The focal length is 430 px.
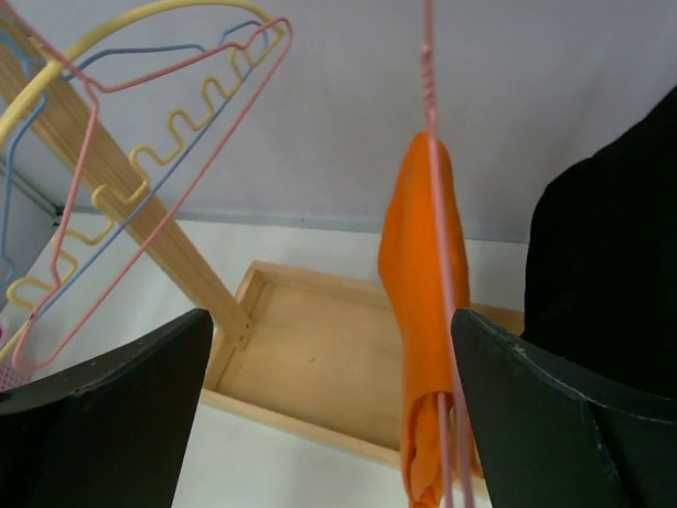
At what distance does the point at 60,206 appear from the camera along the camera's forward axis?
39.76 inches

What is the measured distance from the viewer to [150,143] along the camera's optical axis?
29.61 inches

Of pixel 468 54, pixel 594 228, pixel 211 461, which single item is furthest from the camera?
pixel 211 461

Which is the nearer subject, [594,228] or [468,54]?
[594,228]

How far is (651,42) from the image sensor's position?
1.432 ft

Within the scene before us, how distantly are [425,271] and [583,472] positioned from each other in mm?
224

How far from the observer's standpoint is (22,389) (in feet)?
0.26

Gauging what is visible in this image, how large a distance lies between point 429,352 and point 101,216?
90.8 centimetres

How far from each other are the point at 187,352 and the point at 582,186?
1.099 feet

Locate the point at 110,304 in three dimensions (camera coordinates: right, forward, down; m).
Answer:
(-0.424, 0.802, 0.095)

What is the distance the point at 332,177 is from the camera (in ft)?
2.38

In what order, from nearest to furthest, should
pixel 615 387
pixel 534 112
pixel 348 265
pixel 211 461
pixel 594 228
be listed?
pixel 615 387 < pixel 594 228 < pixel 534 112 < pixel 211 461 < pixel 348 265

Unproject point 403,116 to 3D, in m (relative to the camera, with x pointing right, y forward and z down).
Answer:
(0.088, 0.589, -0.188)

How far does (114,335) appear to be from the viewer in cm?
76.1

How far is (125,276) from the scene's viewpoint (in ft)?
2.73

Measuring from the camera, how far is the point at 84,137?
37.0cm

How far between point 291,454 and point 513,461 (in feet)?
1.82

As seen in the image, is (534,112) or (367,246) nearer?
(534,112)

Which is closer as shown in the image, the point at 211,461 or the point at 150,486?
the point at 150,486

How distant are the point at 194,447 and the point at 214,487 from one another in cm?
6.5

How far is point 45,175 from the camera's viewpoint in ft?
3.01

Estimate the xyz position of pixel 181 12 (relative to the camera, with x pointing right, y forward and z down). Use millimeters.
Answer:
(-193, 530, -297)

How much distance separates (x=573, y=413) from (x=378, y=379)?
0.57 meters
